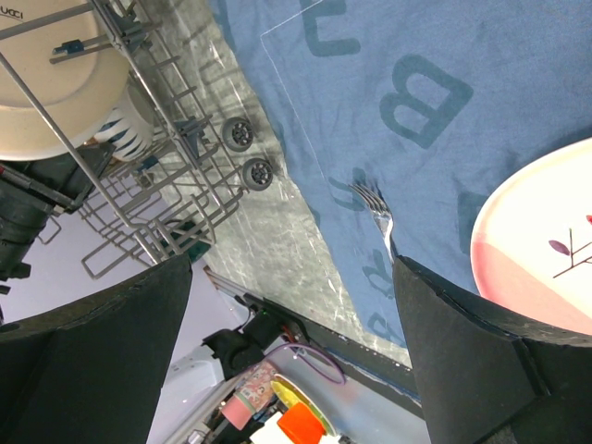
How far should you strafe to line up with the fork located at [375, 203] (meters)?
0.065 m right
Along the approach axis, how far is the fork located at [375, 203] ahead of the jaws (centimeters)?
12.7 cm
